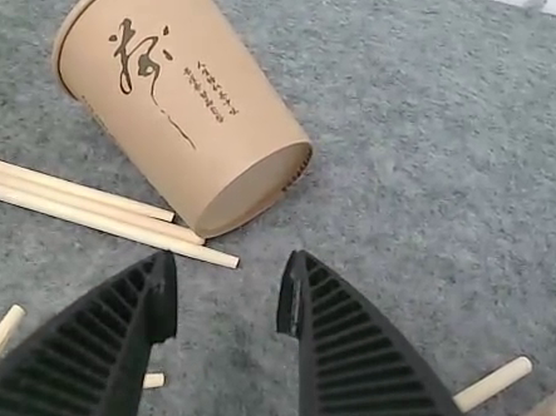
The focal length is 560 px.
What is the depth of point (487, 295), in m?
0.222
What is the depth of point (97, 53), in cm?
20.1
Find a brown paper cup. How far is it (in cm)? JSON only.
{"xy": [148, 52], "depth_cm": 19.6}
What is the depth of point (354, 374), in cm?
9.5
